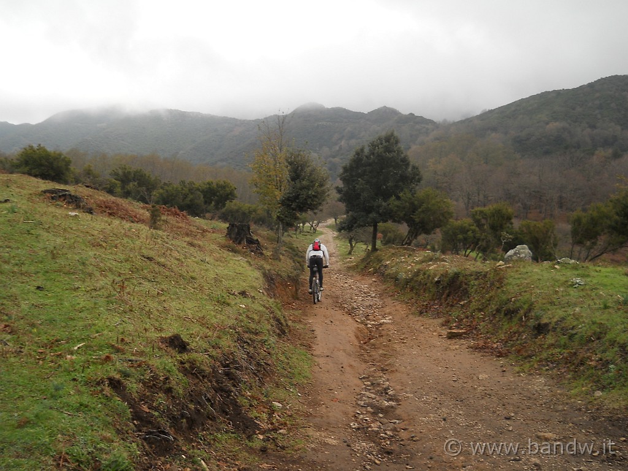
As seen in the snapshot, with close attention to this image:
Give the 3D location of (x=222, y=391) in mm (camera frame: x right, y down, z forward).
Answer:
(-1274, 2183, 5422)

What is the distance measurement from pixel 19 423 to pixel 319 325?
8454 mm

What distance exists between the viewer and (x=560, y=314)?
27.0ft

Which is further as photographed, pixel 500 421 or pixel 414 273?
pixel 414 273

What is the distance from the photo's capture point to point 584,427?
5355 mm

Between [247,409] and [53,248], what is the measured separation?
4.83 m

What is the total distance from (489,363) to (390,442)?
364 centimetres

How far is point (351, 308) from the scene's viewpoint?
1395 cm

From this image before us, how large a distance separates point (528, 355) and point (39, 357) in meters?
8.35

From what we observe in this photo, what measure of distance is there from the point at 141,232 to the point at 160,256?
7.03ft

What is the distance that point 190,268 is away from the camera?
9.79 metres

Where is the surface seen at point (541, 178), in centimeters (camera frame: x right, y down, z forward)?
(4071, -1014, 6925)

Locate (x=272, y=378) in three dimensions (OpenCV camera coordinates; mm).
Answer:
(-729, 2521, 6824)

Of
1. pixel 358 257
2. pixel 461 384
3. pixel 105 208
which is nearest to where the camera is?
pixel 461 384

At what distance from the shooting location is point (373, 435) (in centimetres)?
576

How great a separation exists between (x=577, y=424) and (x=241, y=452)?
4.67 metres

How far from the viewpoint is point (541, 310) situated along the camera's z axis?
878cm

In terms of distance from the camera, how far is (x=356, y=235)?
1591 inches

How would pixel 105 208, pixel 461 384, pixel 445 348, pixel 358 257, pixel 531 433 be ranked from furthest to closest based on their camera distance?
pixel 358 257
pixel 105 208
pixel 445 348
pixel 461 384
pixel 531 433

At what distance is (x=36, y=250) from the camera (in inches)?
273

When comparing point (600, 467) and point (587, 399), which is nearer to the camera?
point (600, 467)

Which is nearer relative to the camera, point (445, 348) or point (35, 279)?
point (35, 279)

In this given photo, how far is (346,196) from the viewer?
28.6 metres
